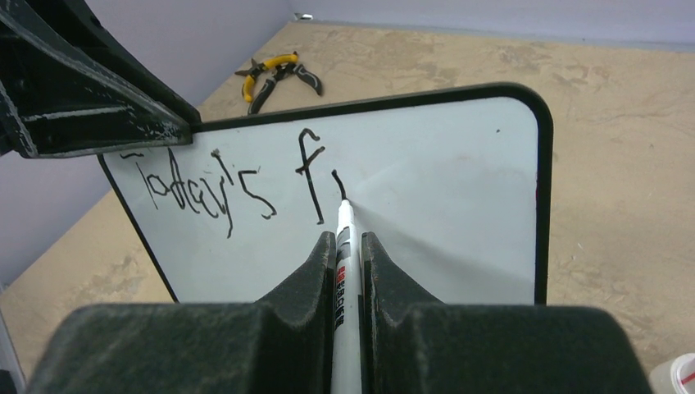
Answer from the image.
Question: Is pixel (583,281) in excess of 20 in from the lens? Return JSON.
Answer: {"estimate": false}

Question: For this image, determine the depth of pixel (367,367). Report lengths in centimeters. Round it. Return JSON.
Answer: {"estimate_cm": 9}

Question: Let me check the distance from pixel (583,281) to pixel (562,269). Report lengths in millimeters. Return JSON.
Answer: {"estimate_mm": 17}

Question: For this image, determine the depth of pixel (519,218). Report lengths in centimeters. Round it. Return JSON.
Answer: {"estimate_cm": 17}

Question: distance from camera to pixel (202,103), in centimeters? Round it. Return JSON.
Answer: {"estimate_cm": 69}

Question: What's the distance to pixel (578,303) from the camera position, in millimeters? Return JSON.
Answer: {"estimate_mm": 278}

